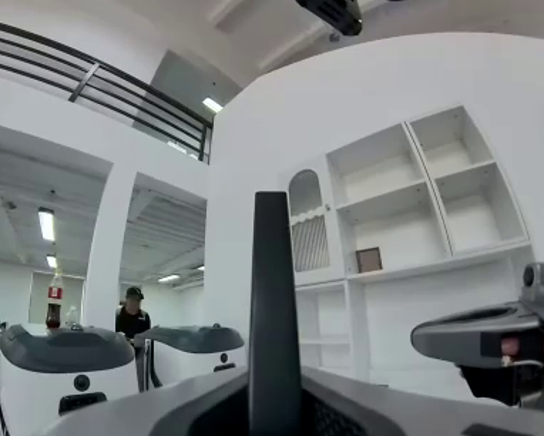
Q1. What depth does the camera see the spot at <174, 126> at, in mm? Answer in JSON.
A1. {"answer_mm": 2447}

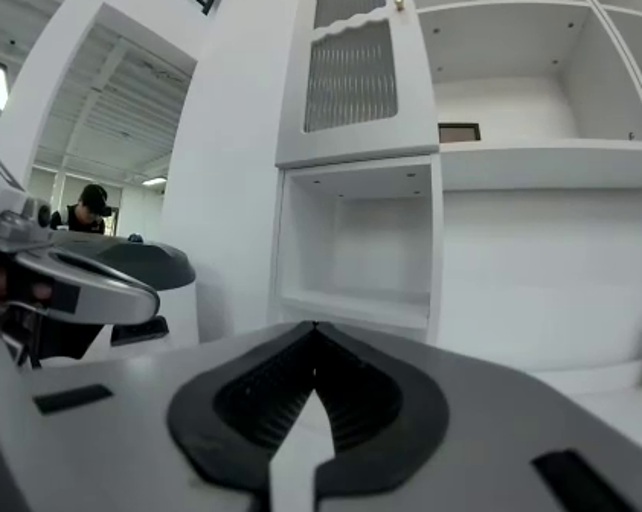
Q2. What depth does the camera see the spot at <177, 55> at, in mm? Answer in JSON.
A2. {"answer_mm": 1065}

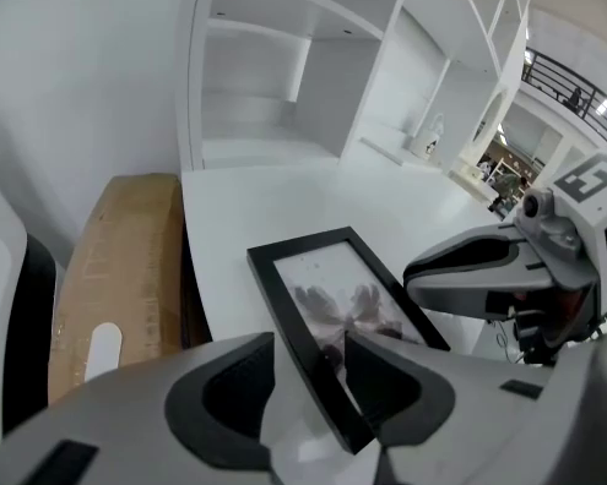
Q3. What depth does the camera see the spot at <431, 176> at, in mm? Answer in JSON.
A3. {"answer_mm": 572}

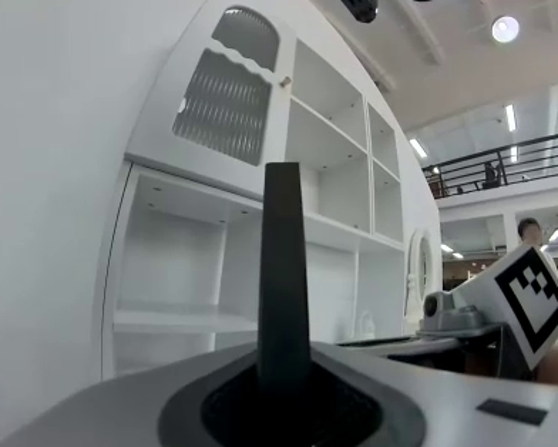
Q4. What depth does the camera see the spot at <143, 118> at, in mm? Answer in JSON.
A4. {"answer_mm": 301}

